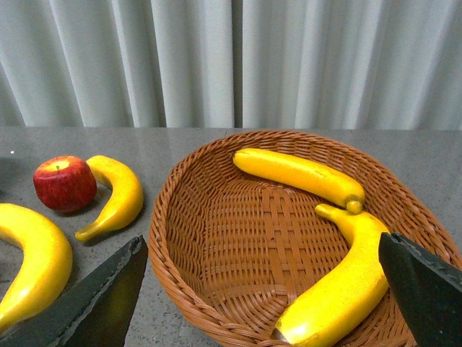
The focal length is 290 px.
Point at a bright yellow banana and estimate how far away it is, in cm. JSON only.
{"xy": [307, 175], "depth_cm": 36.7}
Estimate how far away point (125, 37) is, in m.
0.56
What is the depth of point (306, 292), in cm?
22.3
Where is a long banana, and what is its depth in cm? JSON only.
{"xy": [328, 311], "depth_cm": 20.2}
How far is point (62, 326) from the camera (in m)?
0.06
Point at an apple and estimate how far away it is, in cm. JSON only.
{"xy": [65, 182], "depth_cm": 34.7}
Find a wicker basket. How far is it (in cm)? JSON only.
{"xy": [240, 242], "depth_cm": 31.4}
